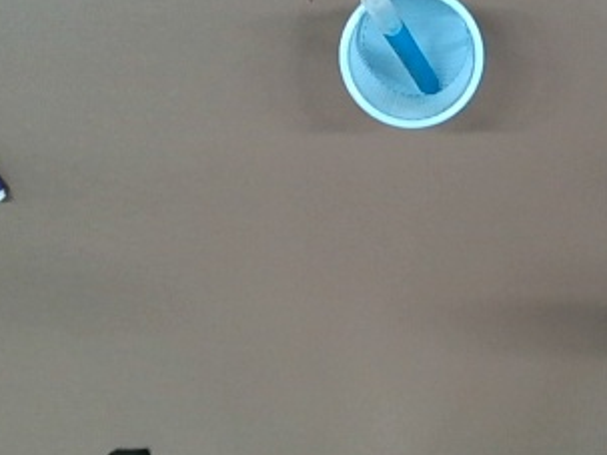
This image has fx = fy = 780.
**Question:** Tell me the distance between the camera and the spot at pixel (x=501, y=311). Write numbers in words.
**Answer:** Sixty-three centimetres

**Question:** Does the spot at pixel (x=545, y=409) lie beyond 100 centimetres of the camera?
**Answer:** No

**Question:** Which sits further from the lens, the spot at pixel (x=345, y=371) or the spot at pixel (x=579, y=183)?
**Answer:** The spot at pixel (x=345, y=371)

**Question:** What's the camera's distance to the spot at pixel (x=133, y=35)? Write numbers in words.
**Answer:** Sixty centimetres

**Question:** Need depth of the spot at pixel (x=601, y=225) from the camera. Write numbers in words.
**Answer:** Fifty-nine centimetres

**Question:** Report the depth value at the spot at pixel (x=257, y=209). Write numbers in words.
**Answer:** Sixty-three centimetres

